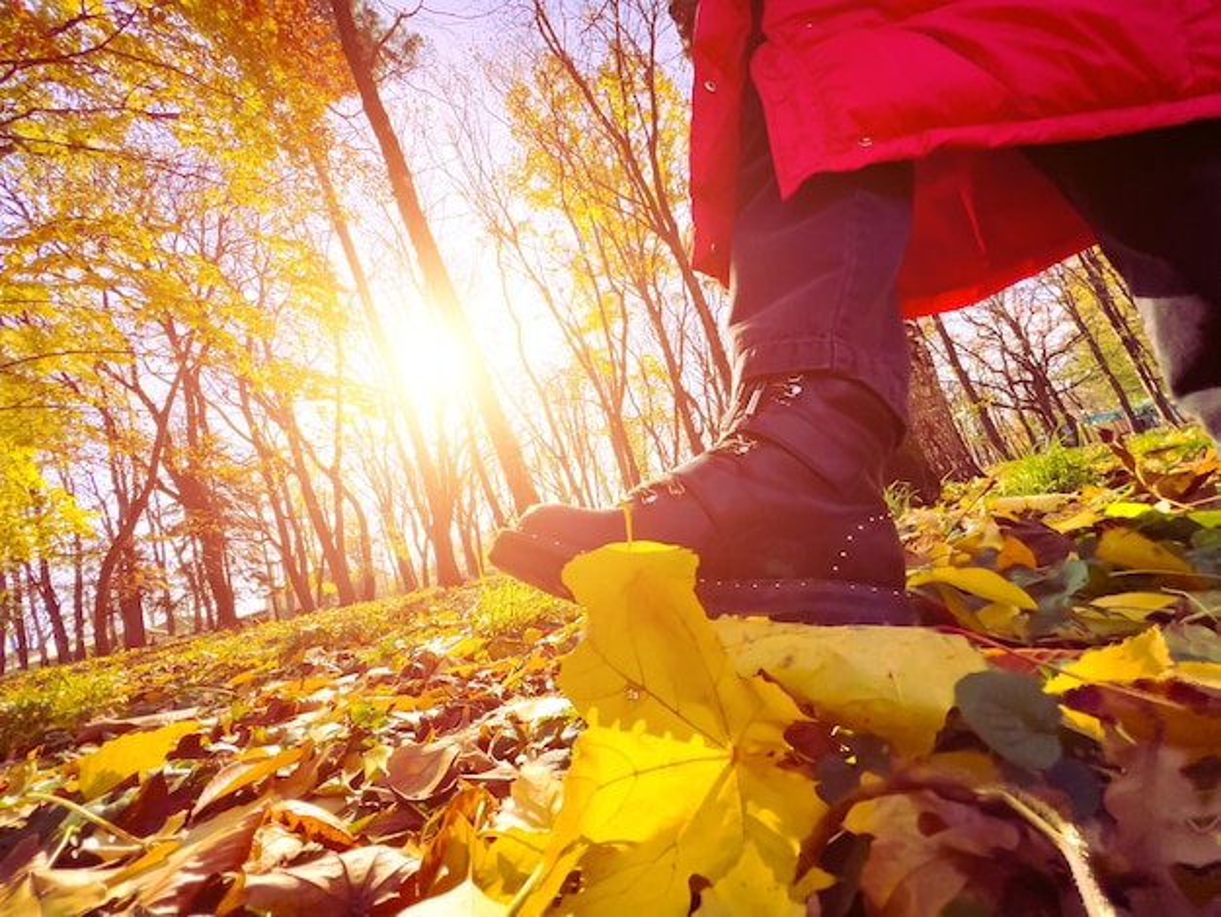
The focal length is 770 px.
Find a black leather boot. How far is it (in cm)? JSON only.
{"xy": [759, 510], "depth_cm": 51.9}
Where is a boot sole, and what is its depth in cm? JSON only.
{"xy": [726, 592], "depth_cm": 51.0}
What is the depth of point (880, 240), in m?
0.56
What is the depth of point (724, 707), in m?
0.28
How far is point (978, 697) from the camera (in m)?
0.28
